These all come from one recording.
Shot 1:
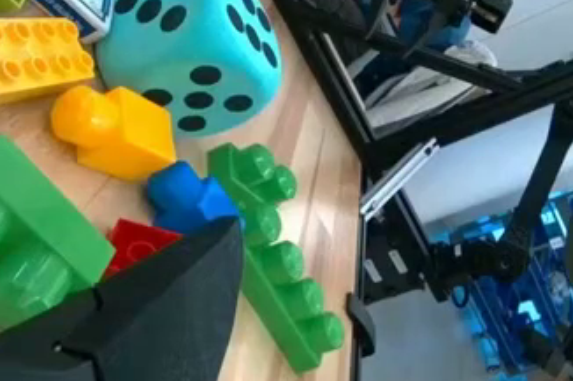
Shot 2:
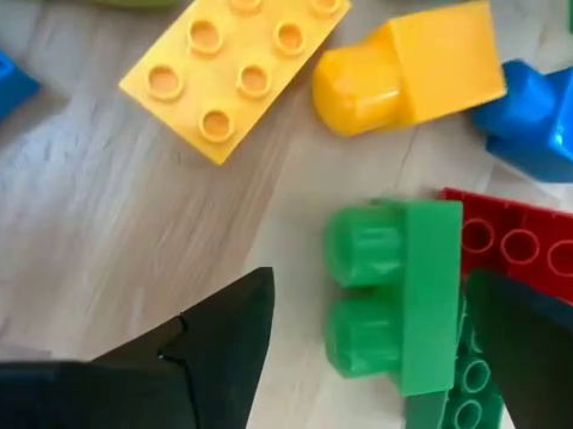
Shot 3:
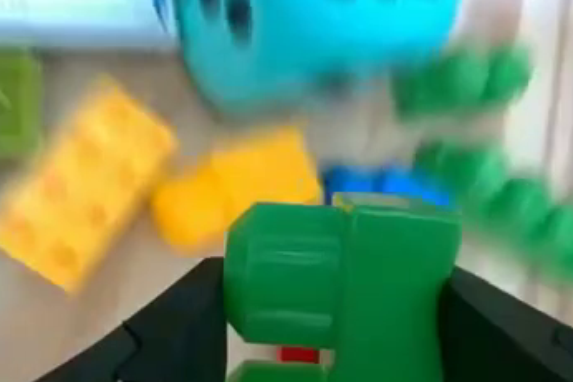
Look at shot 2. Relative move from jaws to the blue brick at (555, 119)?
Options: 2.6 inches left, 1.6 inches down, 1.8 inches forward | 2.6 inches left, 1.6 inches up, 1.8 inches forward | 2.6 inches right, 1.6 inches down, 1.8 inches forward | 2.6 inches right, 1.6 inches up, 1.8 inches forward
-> 2.6 inches right, 1.6 inches up, 1.8 inches forward
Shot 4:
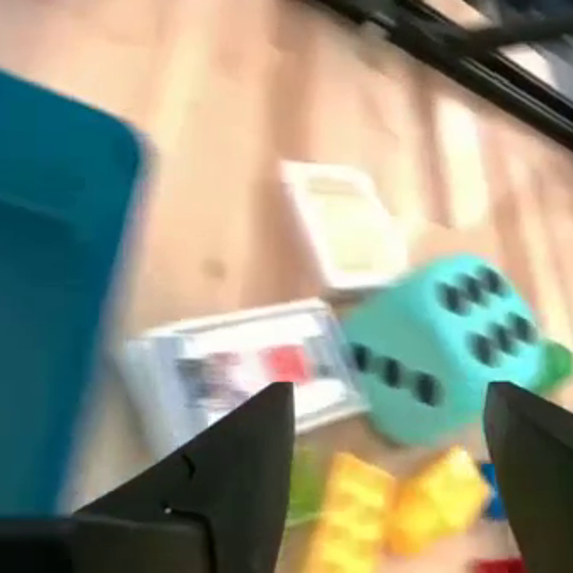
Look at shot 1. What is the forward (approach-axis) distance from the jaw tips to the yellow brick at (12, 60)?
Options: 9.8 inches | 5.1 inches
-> 5.1 inches
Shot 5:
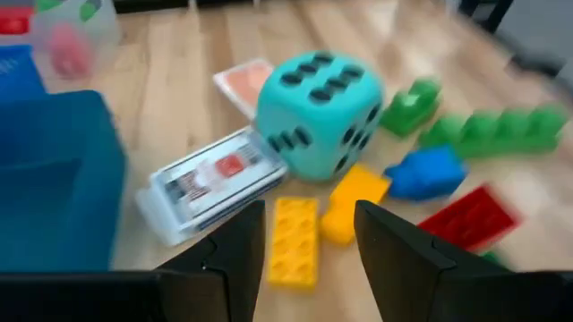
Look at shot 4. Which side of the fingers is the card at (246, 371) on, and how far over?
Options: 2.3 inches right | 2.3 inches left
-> 2.3 inches left
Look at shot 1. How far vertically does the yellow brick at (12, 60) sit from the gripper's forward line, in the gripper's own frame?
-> 0.3 inches up
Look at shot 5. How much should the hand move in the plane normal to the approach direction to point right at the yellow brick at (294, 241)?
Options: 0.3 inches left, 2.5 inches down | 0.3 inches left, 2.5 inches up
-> 0.3 inches left, 2.5 inches down
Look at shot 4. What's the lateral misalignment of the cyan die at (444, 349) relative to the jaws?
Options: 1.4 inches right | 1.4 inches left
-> 1.4 inches right
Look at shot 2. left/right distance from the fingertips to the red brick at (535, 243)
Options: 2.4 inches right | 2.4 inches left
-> 2.4 inches right
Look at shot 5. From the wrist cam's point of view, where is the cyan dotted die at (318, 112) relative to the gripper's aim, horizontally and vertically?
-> 0.4 inches right, 0.8 inches up
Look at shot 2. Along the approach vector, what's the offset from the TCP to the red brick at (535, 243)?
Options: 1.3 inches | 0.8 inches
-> 1.3 inches
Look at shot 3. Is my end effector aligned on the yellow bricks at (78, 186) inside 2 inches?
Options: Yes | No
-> No
